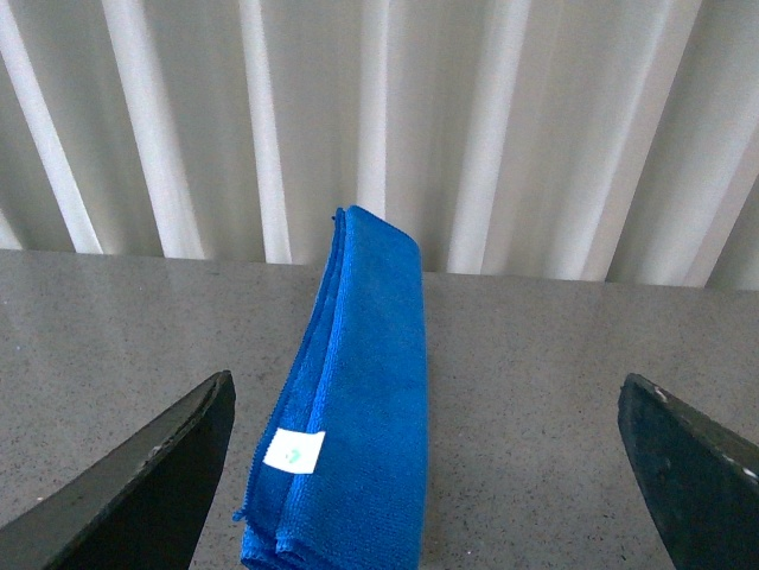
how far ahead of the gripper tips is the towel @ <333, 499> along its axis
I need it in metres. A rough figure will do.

0.08 metres

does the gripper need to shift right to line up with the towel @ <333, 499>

No

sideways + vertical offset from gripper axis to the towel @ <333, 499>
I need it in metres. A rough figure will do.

Left 0.03 metres; down 0.14 metres

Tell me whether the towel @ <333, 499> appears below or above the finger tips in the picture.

Below

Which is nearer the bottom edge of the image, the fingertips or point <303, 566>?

Point <303, 566>

